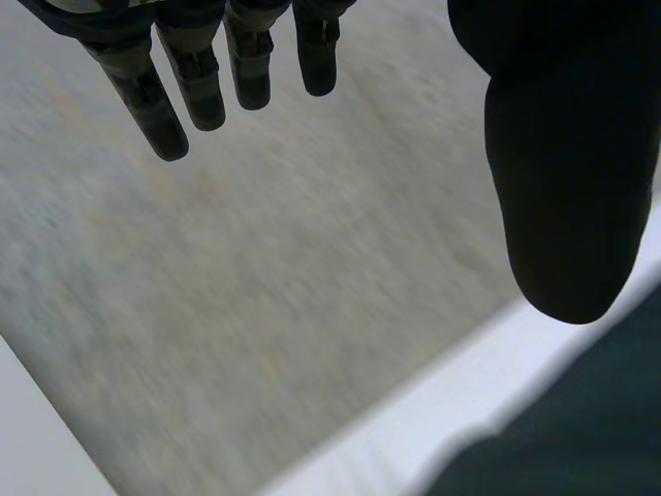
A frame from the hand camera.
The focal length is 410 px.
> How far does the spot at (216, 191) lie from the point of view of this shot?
I'd estimate 56.9 cm.
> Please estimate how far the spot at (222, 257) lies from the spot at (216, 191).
They're about 9.3 cm apart.
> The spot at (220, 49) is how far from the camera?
57.0 cm, roughly.
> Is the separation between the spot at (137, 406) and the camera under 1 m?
yep
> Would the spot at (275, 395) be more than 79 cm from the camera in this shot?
nope
